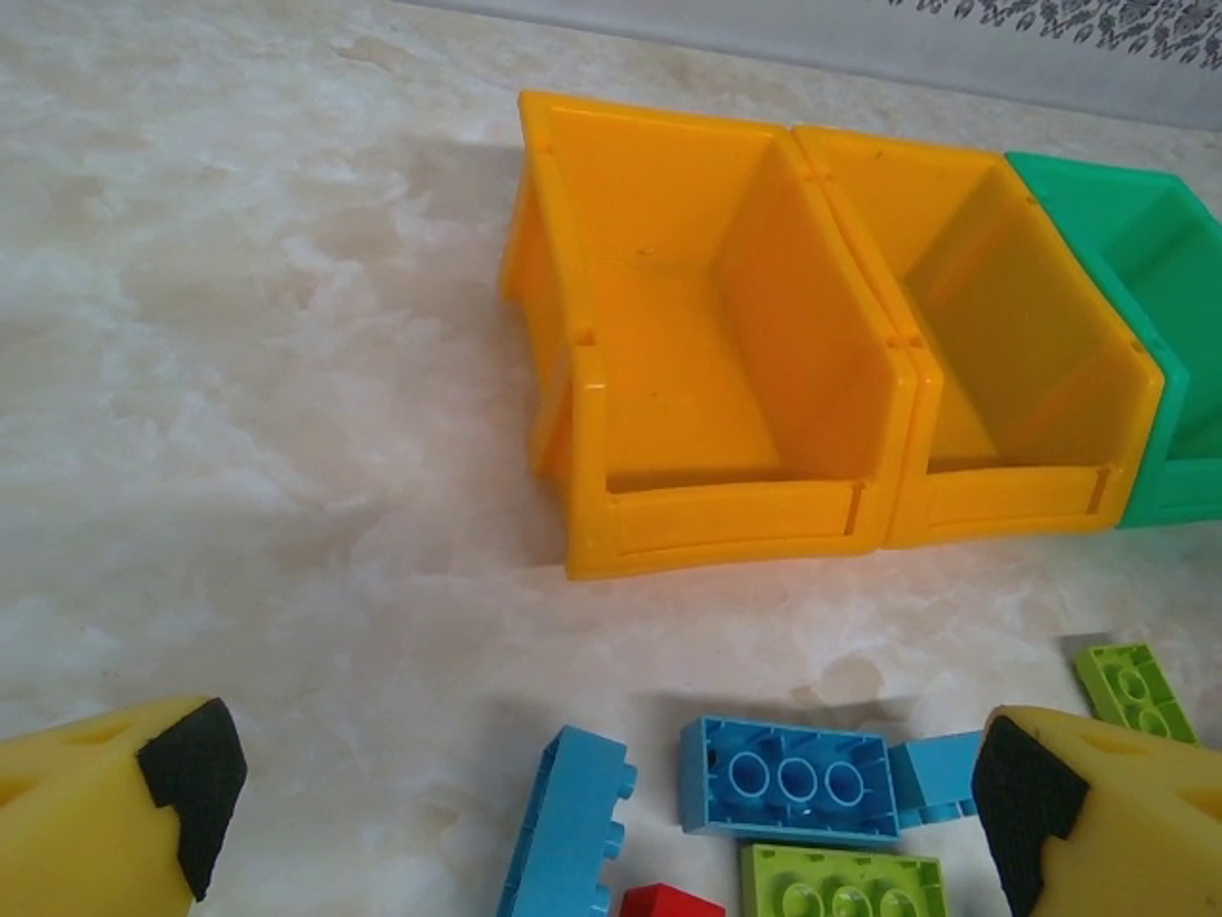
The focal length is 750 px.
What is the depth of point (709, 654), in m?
0.27
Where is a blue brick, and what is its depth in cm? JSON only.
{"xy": [930, 768], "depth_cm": 23.1}
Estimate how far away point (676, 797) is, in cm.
23.8
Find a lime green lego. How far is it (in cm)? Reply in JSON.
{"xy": [787, 879], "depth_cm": 22.5}
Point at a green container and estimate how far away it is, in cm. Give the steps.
Pixel: (1138, 230)
Opposite edges: (1106, 166), (1216, 518)
Span in pixels = sqrt((1216 - 1106)^2 + (518 - 166)^2) = 369 px
Actual span ≈ 18.6 cm
Depth = focal length * actual span / span in pixels = 750 * 18.6 / 369 = 37.8 cm
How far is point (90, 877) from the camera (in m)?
0.07
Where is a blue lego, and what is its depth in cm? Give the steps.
Pixel: (766, 782)
Opposite edges: (681, 772), (892, 794)
Span in pixels = sqrt((892 - 681)^2 + (794 - 772)^2) = 212 px
Actual span ≈ 6.7 cm
Depth = focal length * actual span / span in pixels = 750 * 6.7 / 212 = 23.7 cm
